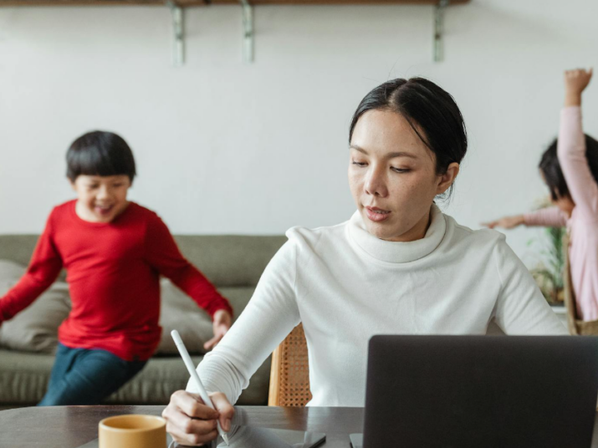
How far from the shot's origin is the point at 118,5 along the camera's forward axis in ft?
10.0

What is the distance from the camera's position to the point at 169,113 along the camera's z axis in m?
3.12

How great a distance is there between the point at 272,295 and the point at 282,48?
203cm

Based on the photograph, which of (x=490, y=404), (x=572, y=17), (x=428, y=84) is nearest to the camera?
(x=490, y=404)

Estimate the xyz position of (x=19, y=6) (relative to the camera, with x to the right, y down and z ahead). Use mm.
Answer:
(-1184, -924, 3066)

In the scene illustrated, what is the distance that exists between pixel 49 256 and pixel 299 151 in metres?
1.37

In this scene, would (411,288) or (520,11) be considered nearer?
(411,288)

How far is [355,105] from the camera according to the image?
10.1 ft

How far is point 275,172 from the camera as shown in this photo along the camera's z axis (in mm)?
3132

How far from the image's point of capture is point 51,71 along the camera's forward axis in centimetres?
312

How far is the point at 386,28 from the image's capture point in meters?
3.01

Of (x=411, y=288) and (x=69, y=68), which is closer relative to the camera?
(x=411, y=288)

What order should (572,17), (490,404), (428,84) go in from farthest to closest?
1. (572,17)
2. (428,84)
3. (490,404)

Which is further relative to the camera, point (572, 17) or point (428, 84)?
point (572, 17)

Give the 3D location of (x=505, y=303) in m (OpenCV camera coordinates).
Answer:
(0.35, 0.14, 1.21)

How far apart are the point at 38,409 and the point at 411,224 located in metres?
0.66

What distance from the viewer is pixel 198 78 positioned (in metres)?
3.10

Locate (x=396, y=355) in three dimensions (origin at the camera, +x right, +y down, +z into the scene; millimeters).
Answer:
(101, 136, 730)

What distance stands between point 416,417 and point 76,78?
2.74 metres

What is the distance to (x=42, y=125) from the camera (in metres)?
3.15

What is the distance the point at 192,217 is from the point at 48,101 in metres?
0.80

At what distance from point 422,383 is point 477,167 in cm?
243

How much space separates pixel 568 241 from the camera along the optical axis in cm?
232
